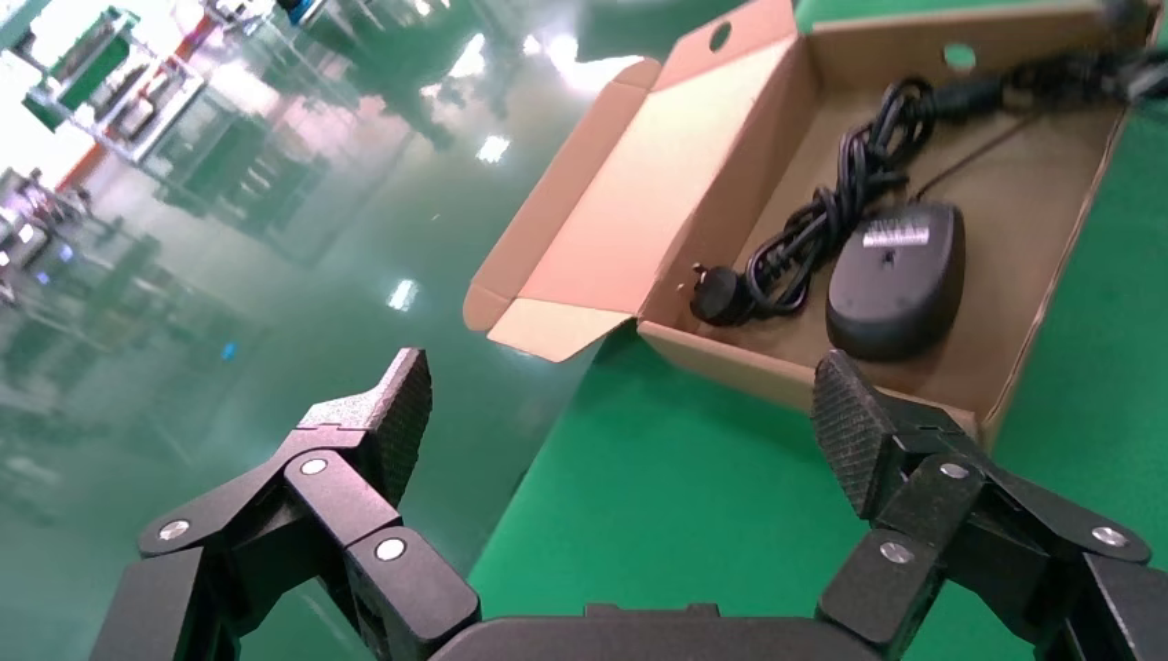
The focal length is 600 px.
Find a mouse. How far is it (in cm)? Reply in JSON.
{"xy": [898, 276], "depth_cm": 28.6}
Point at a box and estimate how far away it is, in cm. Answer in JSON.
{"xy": [694, 157], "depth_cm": 40.7}
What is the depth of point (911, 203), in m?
0.307
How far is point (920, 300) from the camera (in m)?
0.275
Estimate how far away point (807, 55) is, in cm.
40.4
